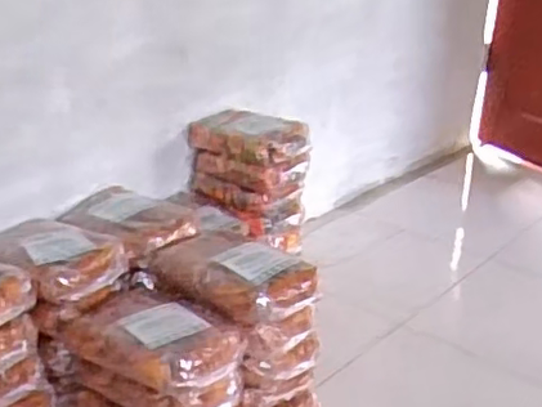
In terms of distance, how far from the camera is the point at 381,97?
6.703 ft

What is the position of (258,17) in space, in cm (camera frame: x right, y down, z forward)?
(-2.7, -39.1, 156.9)

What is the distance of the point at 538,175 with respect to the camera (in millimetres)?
2299

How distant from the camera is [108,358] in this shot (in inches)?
39.84

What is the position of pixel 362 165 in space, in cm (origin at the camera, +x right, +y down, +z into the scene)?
(25.3, -10.5, 206.5)

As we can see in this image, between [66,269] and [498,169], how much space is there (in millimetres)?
1724

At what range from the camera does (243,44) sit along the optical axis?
1558 mm

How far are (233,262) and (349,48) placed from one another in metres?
0.924

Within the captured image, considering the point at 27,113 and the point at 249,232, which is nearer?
the point at 27,113

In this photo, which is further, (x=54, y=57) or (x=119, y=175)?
(x=119, y=175)

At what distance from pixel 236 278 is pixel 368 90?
1060mm

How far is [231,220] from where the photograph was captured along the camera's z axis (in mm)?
1391

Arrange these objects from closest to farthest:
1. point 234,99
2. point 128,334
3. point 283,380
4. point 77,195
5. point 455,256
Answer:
point 128,334, point 283,380, point 77,195, point 234,99, point 455,256

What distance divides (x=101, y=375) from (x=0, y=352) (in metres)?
0.141

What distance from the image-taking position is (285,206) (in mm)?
1481

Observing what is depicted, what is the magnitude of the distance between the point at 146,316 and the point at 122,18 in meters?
0.529

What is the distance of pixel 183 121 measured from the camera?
57.85 inches

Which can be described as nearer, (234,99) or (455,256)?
(234,99)

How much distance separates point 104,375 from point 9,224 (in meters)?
0.314

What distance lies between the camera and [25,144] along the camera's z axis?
3.901ft

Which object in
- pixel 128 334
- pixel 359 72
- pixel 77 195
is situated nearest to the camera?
pixel 128 334

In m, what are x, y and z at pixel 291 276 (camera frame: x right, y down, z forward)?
(0.030, 0.105, 1.079)

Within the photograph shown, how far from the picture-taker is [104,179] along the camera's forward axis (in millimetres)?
1331
